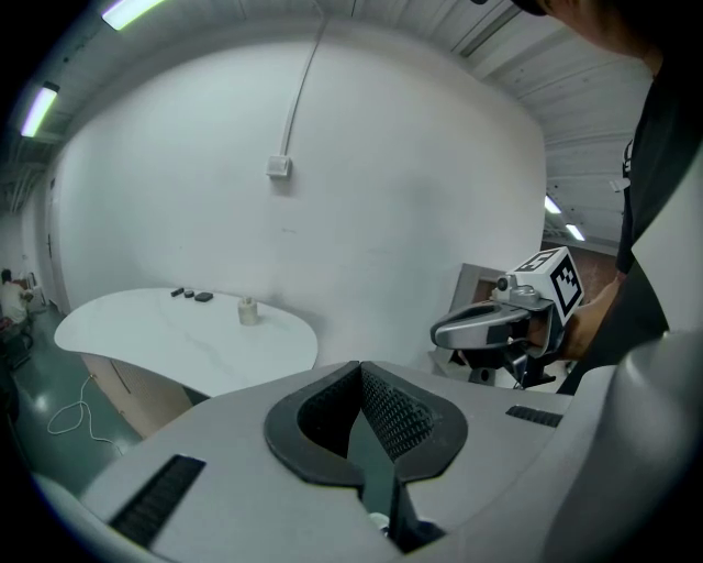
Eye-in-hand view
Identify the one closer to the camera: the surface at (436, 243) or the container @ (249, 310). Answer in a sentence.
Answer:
Of the two, the surface at (436, 243) and the container @ (249, 310), the one nearest the camera is the container @ (249, 310).
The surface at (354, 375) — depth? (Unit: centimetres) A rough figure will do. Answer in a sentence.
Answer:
The camera sees the surface at (354, 375) at a depth of 9 centimetres.
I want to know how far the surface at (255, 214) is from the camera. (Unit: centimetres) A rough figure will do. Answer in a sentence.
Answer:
In this image, the depth of the surface at (255, 214) is roughly 64 centimetres.
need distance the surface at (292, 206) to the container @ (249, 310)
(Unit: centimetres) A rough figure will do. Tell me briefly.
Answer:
Straight-line distance, the surface at (292, 206) to the container @ (249, 310): 46 centimetres.
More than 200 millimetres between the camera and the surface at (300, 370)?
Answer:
yes
